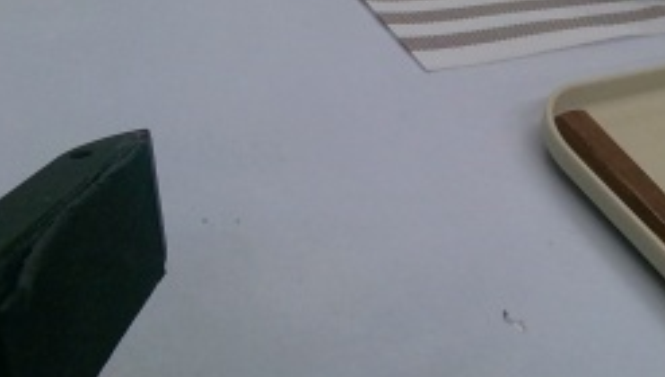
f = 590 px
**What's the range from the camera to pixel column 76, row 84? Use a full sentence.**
The distance between the lens and pixel column 76, row 84 is 0.223m.

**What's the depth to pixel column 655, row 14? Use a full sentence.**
The picture puts pixel column 655, row 14 at a depth of 0.335m.

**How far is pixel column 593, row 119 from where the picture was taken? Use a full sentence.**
Pixel column 593, row 119 has a depth from the camera of 0.240m.

